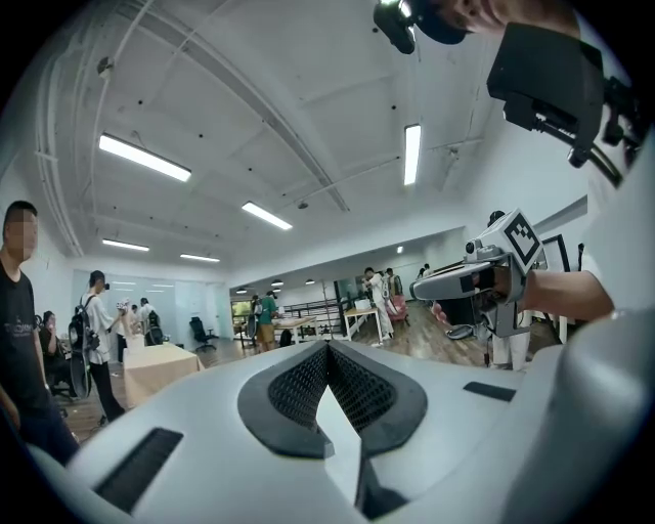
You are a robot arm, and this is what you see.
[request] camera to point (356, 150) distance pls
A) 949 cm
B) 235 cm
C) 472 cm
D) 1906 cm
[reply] B
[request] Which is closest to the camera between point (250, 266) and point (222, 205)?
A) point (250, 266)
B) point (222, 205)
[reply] B
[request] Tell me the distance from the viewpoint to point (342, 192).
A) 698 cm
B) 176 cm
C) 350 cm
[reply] C
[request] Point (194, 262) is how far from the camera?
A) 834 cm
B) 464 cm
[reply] B
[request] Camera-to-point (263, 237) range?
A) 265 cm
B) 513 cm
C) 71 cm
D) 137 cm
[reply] B
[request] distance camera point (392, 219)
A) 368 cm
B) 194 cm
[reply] A
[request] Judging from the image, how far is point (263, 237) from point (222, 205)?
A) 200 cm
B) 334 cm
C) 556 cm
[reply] A
